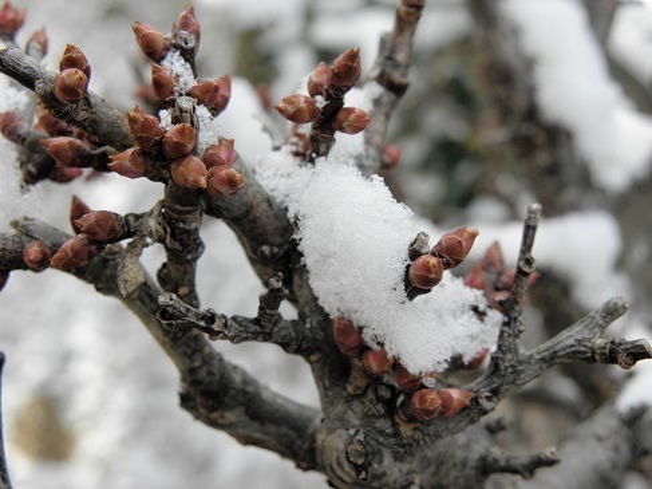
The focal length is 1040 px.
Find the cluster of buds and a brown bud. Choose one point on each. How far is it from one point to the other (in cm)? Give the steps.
Cluster of buds: at (399, 374), depth: about 14.5 cm
Brown bud: at (102, 225), depth: about 13.6 cm
Offset across the image: about 4.5 cm
Depth offset = 14.5 - 13.6 = 0.9 cm
Straight-line distance = sqrt(offset across the image^2 + depth offset^2) = sqrt(4.5^2 + 0.9^2) = 4.6 cm
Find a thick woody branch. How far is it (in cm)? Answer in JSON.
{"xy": [230, 326], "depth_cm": 13.7}
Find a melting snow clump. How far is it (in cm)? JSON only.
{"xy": [375, 264], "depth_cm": 14.4}
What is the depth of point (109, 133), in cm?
13.6
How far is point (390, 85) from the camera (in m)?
0.179
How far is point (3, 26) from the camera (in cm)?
16.5
